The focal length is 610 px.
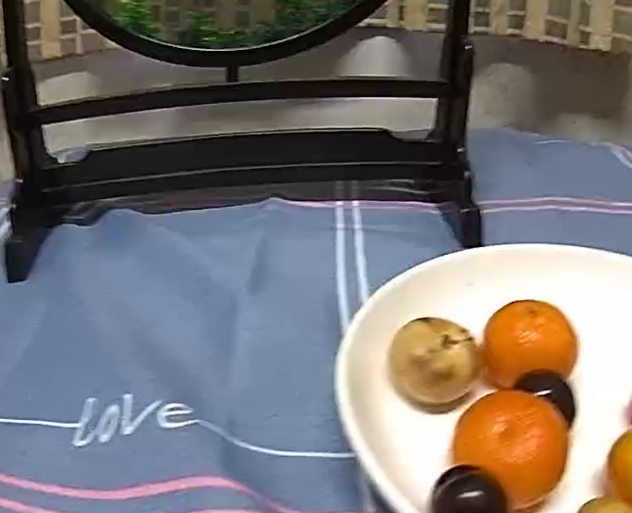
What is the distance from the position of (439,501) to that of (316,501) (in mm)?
63

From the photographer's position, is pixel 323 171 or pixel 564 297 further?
pixel 323 171

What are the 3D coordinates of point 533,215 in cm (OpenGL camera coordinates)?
(17.0, 3.7, -45.7)

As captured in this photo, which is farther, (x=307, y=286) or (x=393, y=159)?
(x=393, y=159)

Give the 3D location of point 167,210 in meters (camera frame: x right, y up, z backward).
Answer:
(-0.122, 0.041, -0.487)

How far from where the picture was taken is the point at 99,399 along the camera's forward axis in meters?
0.271

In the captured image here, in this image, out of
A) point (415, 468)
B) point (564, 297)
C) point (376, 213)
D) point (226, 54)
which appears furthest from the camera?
point (376, 213)

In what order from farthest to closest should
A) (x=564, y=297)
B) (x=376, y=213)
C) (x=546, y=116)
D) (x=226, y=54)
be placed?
(x=546, y=116)
(x=376, y=213)
(x=226, y=54)
(x=564, y=297)

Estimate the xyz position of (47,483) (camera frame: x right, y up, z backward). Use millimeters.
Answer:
(-117, -90, -226)

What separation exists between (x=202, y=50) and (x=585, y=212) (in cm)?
32.5

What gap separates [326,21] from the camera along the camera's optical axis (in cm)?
42.8

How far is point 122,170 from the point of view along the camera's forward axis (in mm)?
467

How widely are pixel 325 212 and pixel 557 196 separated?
0.198 meters

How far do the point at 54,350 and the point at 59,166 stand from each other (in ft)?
0.671

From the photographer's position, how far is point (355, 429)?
0.207m

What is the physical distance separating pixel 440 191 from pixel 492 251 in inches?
6.33

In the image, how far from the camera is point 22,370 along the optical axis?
299 mm

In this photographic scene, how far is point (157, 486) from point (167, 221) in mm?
277

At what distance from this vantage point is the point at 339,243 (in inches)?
16.72

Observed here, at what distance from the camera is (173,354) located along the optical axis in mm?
302

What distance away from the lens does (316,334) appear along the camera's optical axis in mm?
317

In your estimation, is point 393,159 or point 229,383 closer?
point 229,383

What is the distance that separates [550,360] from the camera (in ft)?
0.804
